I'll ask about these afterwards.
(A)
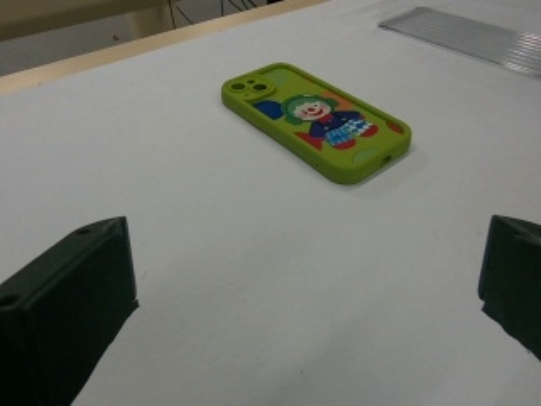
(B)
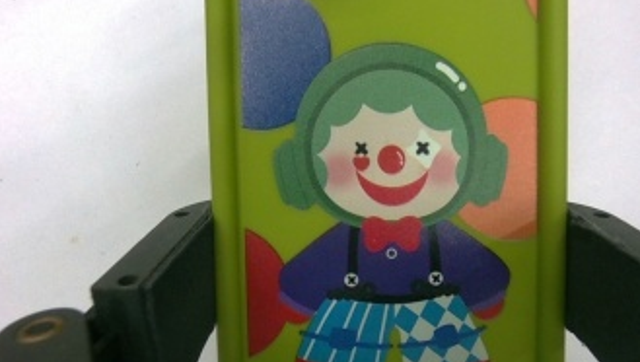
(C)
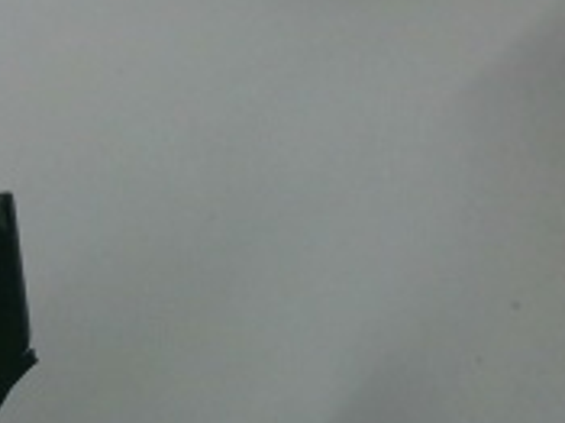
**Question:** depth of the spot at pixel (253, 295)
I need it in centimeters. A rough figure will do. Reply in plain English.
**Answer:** Relative to the camera, the spot at pixel (253, 295) sits at a depth of 19 centimeters.

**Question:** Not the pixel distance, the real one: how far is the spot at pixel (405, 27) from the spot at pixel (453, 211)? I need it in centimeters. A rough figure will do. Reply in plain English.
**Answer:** Taking depth into account, the spot at pixel (405, 27) and the spot at pixel (453, 211) are 10 centimeters apart.

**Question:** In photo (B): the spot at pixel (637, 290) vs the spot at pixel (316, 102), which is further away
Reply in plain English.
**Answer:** Comparing the spot at pixel (316, 102) and the spot at pixel (637, 290), the more distant object is the spot at pixel (316, 102).

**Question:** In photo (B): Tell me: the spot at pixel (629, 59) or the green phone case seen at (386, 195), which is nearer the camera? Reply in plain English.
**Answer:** Of the green phone case seen at (386, 195) and the spot at pixel (629, 59), the one nearer the lens is the green phone case seen at (386, 195).

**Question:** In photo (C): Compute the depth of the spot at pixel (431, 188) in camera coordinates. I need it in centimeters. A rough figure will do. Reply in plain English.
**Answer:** The z-distance from the camera to the spot at pixel (431, 188) is 22 centimeters.

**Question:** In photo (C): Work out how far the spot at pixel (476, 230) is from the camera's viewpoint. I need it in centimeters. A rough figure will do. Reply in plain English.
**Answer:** The photo places the spot at pixel (476, 230) at a depth of 21 centimeters.

